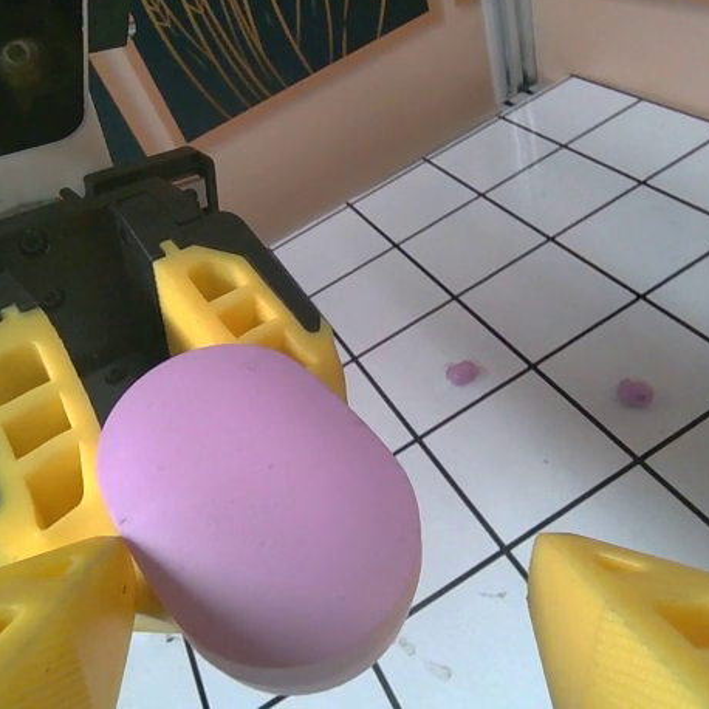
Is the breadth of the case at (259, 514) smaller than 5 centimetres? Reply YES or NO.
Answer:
YES.
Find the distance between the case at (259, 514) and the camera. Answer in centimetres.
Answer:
8.5
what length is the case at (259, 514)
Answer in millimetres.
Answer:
57
